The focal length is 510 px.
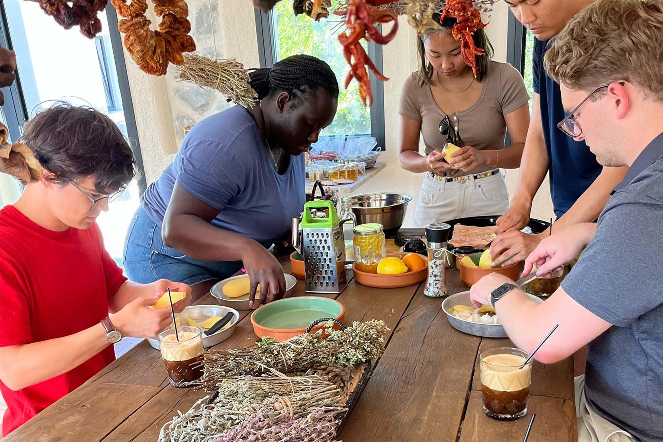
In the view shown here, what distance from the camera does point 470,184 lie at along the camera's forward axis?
9.50ft

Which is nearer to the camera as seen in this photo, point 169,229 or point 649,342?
point 649,342

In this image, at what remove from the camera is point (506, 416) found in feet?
3.65

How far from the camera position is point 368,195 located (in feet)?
9.18

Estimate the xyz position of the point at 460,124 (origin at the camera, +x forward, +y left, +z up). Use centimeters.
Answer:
(286, -72, 54)

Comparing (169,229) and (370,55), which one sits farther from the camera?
(370,55)

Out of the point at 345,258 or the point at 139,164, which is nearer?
the point at 345,258

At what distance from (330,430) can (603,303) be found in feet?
2.00

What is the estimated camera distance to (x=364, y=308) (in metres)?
1.73

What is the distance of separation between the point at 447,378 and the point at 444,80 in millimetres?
2033

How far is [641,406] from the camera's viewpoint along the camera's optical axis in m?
1.16

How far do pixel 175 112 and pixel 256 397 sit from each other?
451cm

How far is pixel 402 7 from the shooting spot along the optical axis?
1122mm

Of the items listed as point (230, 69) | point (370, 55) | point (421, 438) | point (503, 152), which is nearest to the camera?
point (421, 438)

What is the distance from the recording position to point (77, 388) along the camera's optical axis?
134cm

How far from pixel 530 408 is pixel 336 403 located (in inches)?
17.5

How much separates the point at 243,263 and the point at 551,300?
1.07 m

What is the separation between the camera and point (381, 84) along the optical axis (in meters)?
4.55

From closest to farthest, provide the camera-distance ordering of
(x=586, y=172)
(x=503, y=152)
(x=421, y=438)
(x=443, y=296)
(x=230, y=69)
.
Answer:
(x=421, y=438)
(x=230, y=69)
(x=443, y=296)
(x=586, y=172)
(x=503, y=152)

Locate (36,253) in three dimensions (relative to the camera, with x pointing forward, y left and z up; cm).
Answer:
(152, 88, -10)

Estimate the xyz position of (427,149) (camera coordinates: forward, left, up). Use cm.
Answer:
(312, -59, 44)

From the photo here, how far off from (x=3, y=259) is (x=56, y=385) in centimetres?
43

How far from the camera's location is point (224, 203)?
200 centimetres
